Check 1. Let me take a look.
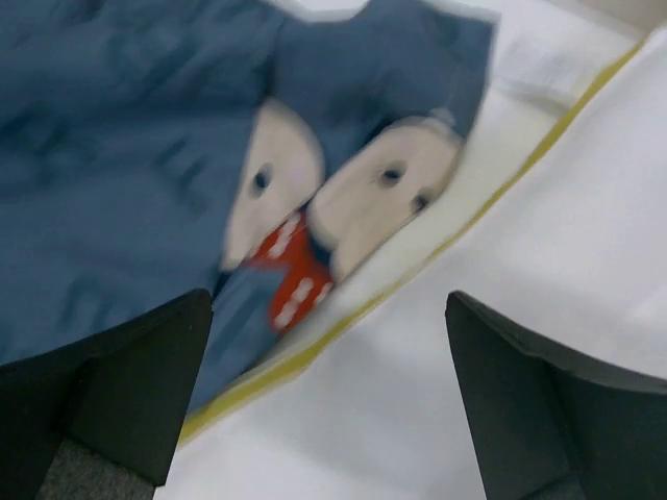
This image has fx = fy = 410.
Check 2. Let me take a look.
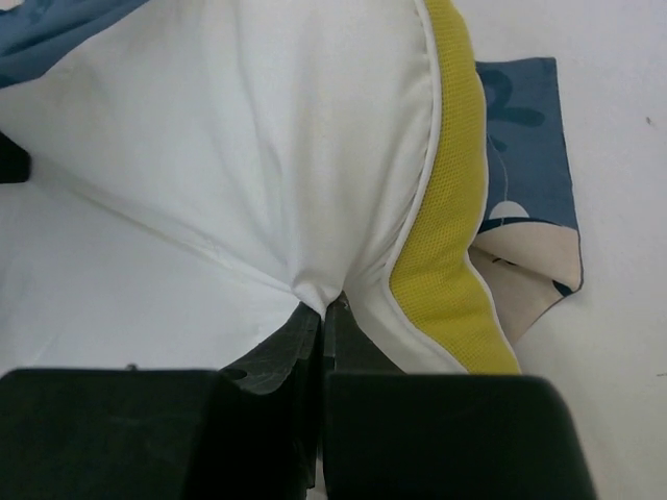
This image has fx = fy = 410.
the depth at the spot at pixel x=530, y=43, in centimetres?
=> It's about 26.8cm away.
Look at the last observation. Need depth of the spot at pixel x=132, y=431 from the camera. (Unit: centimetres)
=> 3.0cm from the camera.
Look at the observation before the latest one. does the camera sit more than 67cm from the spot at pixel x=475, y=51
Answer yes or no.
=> No
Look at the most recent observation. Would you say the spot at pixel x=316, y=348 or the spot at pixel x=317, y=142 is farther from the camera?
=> The spot at pixel x=317, y=142 lies farther out.
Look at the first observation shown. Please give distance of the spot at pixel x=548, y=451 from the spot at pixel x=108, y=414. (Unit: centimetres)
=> I'd say 8.8cm.
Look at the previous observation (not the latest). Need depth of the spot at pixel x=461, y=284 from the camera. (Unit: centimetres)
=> 28.9cm, roughly.
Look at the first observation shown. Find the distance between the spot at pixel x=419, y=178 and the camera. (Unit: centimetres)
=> Maybe 30.1cm.
